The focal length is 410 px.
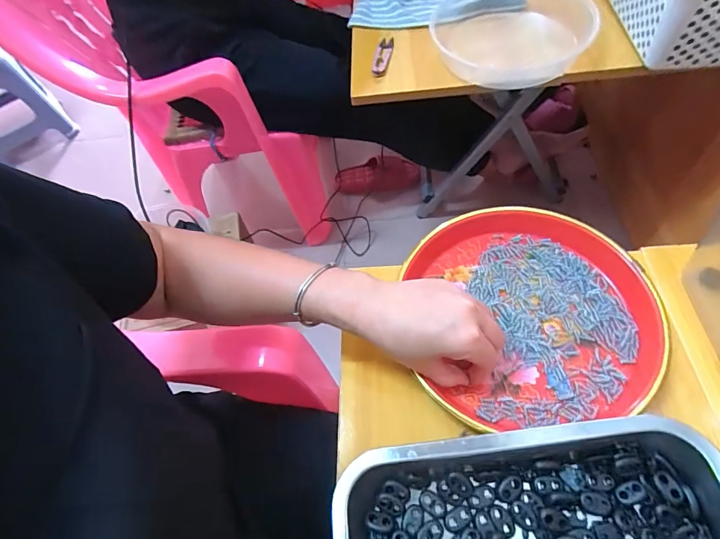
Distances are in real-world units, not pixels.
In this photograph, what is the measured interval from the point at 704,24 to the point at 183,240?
2.312ft

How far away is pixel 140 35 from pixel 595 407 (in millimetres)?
1122

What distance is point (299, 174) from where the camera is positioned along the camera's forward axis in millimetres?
939

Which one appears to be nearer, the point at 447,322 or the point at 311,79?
the point at 447,322

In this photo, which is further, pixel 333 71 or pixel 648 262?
pixel 333 71

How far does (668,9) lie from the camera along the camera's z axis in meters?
0.556

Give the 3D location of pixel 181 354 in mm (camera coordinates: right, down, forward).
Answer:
(-186, 89, 424)

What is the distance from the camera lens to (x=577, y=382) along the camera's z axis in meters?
0.342

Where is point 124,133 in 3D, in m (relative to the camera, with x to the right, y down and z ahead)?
(-1.416, -0.821, 2.439)

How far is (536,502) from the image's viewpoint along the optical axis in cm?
29.8

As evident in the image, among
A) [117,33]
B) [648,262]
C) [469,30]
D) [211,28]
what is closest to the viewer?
[648,262]

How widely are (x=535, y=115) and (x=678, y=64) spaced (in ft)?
2.026

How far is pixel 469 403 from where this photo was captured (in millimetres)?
342

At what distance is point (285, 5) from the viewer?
1.042 metres

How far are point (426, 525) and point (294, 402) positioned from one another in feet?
0.696

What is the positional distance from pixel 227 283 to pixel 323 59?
2.429 feet

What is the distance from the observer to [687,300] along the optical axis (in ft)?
1.244

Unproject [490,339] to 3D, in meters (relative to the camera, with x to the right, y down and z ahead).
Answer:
(0.101, 0.055, 0.314)

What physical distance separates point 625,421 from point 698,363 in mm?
118

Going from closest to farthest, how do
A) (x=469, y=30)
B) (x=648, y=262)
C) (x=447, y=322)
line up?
(x=447, y=322) → (x=648, y=262) → (x=469, y=30)

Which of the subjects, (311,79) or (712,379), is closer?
(712,379)

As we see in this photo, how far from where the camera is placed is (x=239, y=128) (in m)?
0.860

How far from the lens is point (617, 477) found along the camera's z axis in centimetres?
29.8
